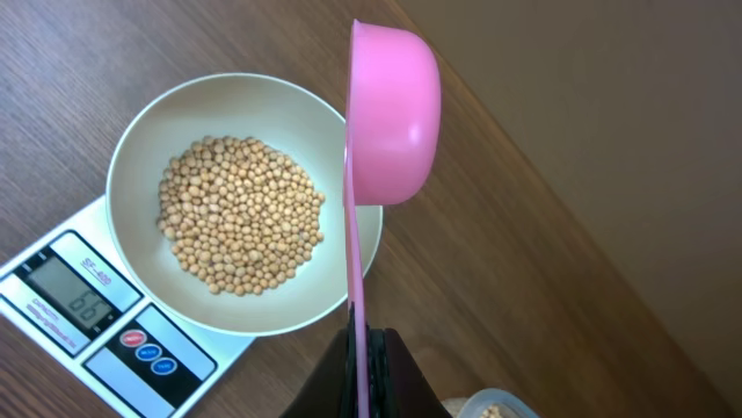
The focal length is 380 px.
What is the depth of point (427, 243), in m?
0.40
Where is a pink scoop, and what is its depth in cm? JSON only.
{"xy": [392, 112], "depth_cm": 10.4}
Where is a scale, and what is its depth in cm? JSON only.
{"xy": [143, 355], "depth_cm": 25.7}
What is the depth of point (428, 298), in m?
0.39
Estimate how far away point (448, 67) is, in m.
0.48
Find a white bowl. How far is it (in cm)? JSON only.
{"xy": [240, 105], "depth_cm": 27.1}
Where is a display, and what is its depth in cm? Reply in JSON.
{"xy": [58, 280], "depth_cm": 24.6}
